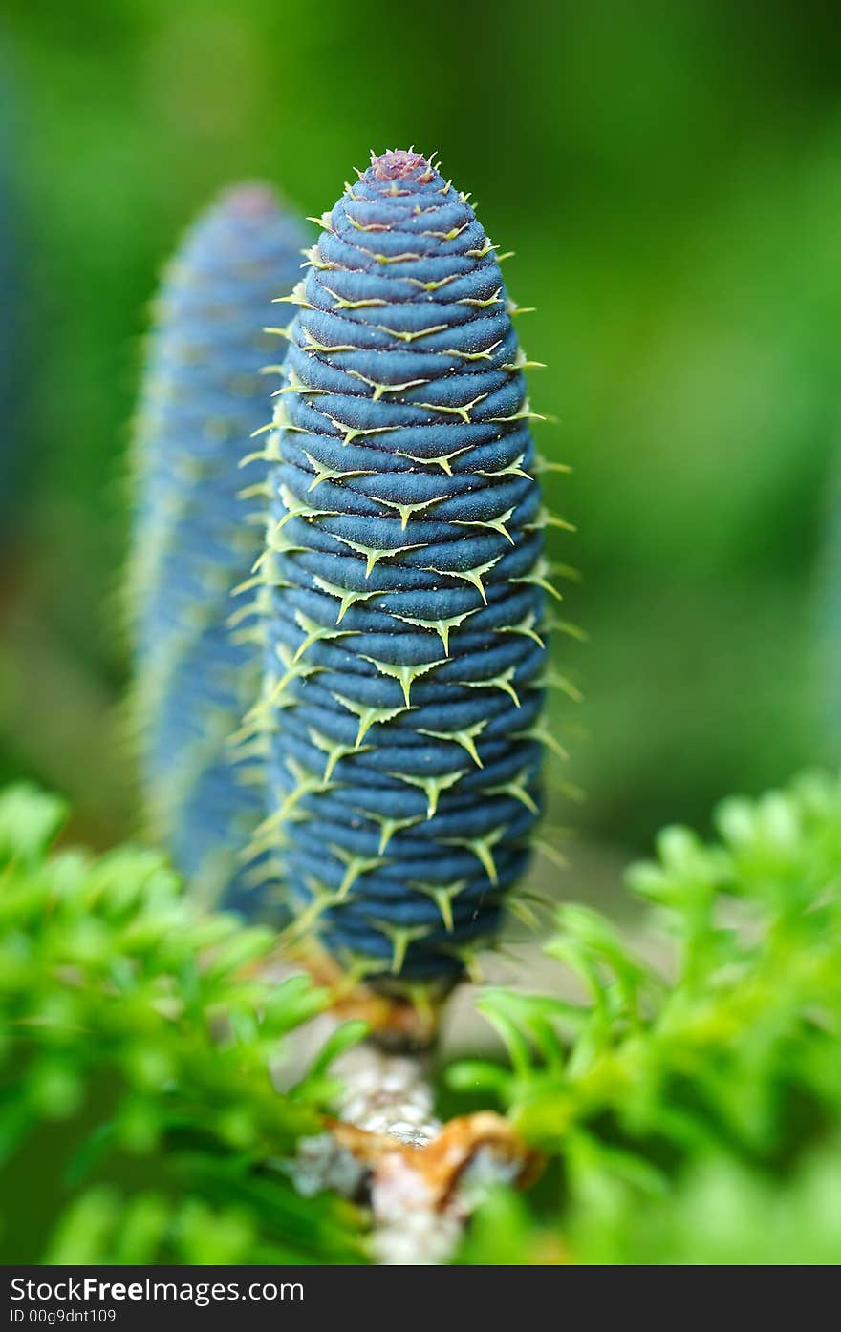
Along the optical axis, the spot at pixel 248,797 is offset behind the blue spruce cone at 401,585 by 5.0 centimeters.
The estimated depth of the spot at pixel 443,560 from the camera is 15.7 centimeters.
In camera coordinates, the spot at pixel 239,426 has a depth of 19.9 centimeters.
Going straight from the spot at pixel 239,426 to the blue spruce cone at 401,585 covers 4.7 centimeters.
